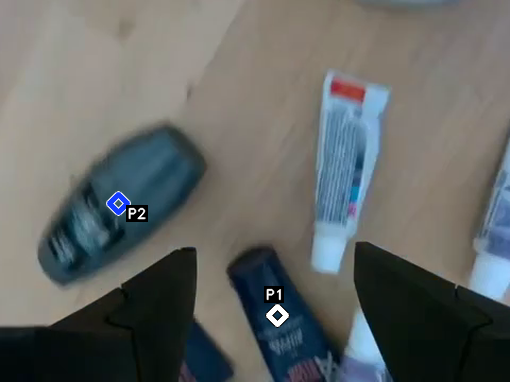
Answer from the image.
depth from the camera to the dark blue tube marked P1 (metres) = 0.178
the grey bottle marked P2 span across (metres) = 0.043
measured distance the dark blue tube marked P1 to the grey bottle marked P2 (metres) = 0.098
